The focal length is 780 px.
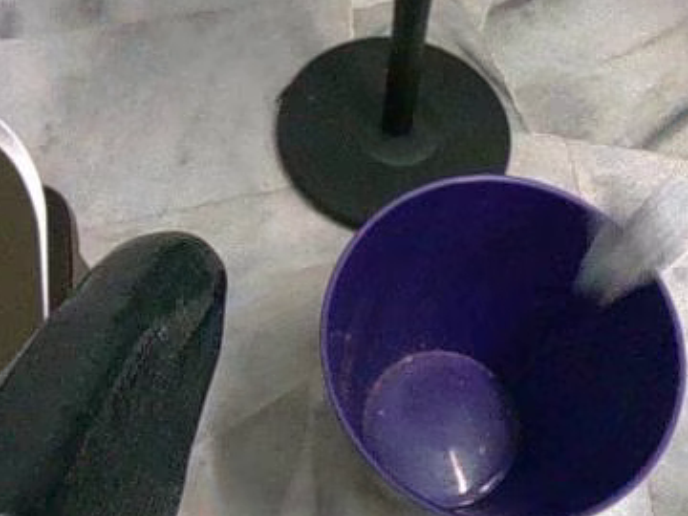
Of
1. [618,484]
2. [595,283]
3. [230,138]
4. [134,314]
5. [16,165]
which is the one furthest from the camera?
[230,138]

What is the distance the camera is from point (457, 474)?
2.580 feet

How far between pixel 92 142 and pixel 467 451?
552 mm

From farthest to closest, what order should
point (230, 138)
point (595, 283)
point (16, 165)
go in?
point (230, 138) > point (595, 283) > point (16, 165)

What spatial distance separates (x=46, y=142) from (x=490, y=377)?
573mm

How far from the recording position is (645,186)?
95.2 cm

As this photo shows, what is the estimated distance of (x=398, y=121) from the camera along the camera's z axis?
907 mm

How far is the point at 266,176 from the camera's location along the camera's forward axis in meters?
0.923

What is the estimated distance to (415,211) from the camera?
60.7 centimetres

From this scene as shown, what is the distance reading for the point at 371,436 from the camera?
801 mm

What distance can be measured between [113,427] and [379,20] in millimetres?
1015

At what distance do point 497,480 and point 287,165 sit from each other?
16.70 inches

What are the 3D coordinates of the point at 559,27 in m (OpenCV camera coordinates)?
(0.299, -0.321, 1.046)

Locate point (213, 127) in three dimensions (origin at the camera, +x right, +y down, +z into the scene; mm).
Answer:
(-155, -158, 945)

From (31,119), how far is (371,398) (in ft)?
1.684

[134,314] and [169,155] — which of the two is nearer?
[134,314]

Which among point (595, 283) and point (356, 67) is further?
point (356, 67)

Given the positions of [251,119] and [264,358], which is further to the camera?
[251,119]

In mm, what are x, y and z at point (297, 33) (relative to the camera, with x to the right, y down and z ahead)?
(-60, -292, 1007)

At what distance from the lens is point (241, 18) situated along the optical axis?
1011mm

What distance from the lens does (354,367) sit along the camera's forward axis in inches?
28.30

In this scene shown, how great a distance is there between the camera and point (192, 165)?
92.3 centimetres

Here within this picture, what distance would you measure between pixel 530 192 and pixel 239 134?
0.453 meters
